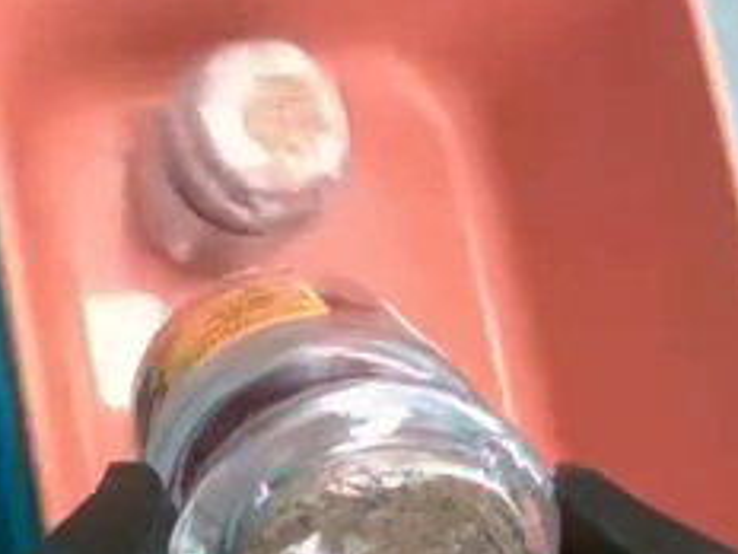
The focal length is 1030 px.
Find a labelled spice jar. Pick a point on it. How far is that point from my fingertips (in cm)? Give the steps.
Where the fingertips would meet: at (359, 510), depth ≈ 10.9 cm
Labelled spice jar: at (364, 536), depth ≈ 8.6 cm
Forward = object depth - fingertip depth = 8.6 - 10.9 = -2.3 cm
Right of the fingertips ≈ -0.2 cm
Down from the fingertips ≈ -0.2 cm
Distance = √(forward² + right² + down²) = √((-2.3)² + (-0.2)² + (-0.2)²) = 2.3 cm
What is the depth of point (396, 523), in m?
0.086
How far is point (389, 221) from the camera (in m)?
0.265
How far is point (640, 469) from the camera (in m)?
0.240
